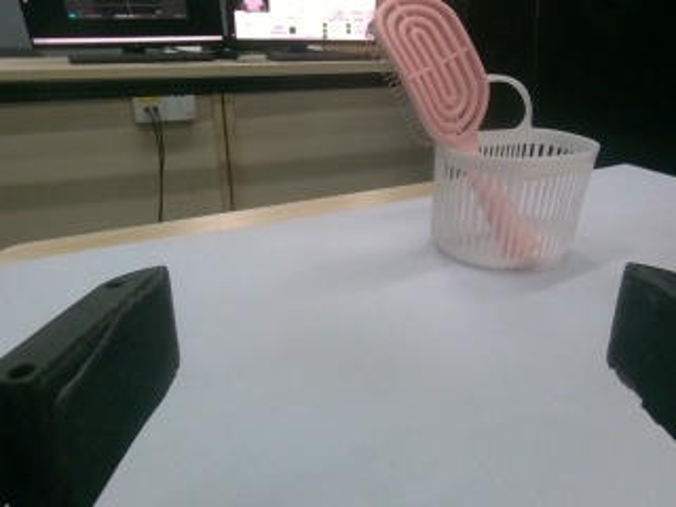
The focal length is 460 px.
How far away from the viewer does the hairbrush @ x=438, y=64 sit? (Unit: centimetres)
The estimated depth of the hairbrush @ x=438, y=64 from the camera is 34 centimetres.
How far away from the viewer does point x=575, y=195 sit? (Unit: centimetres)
The estimated depth of point x=575, y=195 from the camera is 35 centimetres.
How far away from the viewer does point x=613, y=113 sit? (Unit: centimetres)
The estimated depth of point x=613, y=113 from the camera is 120 centimetres.
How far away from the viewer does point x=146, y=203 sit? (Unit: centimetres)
The estimated depth of point x=146, y=203 from the camera is 145 centimetres.
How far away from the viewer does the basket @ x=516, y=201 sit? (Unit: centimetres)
The estimated depth of the basket @ x=516, y=201 from the camera is 34 centimetres.
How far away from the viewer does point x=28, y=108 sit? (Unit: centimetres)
The estimated depth of point x=28, y=108 from the camera is 122 centimetres.
